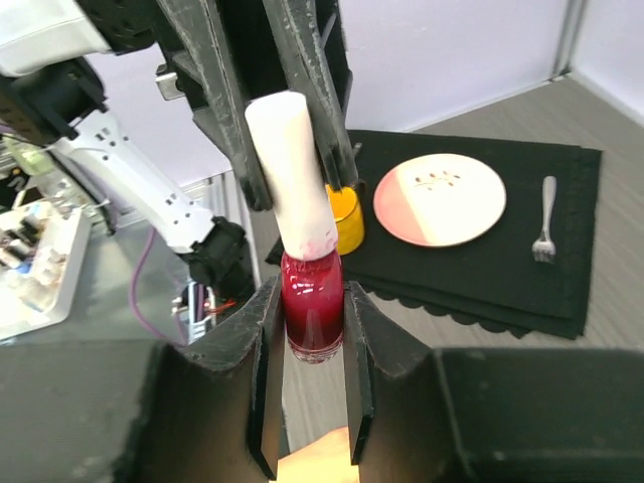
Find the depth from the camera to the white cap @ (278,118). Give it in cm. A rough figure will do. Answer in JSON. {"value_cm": 9}
